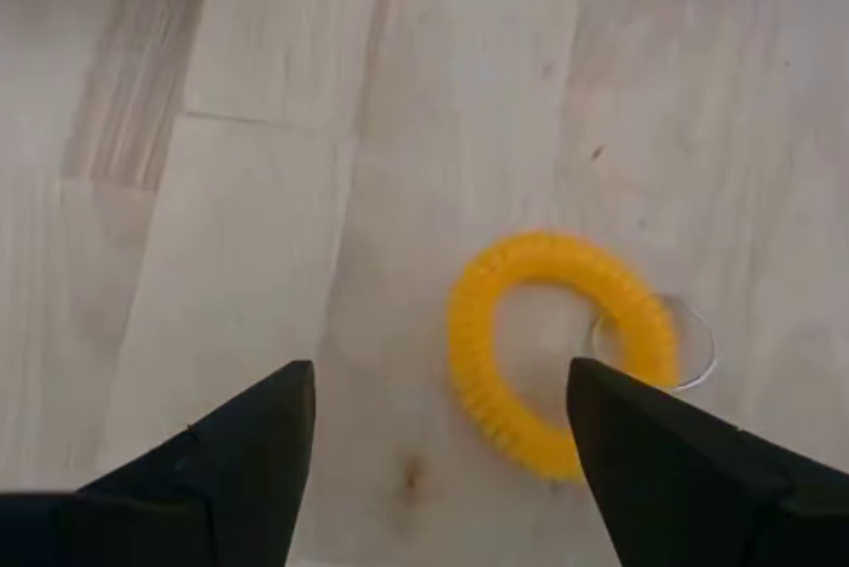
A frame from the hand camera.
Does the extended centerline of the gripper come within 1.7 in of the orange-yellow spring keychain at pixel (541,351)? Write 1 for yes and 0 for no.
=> 1
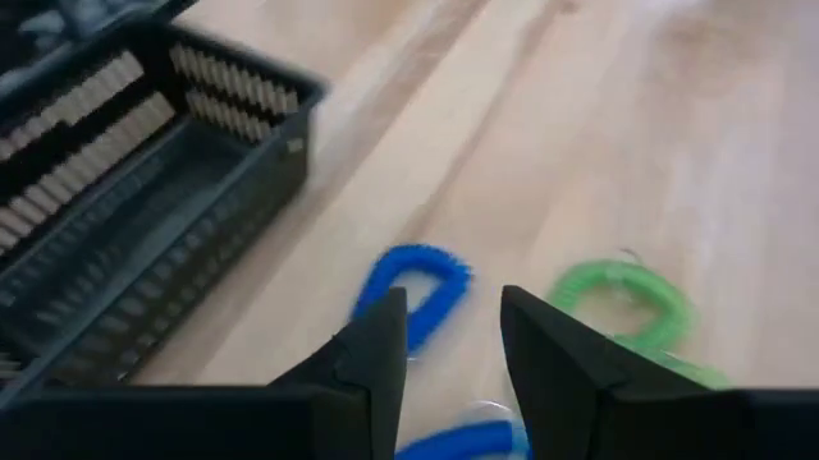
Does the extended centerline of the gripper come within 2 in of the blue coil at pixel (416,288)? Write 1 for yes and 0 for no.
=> 1
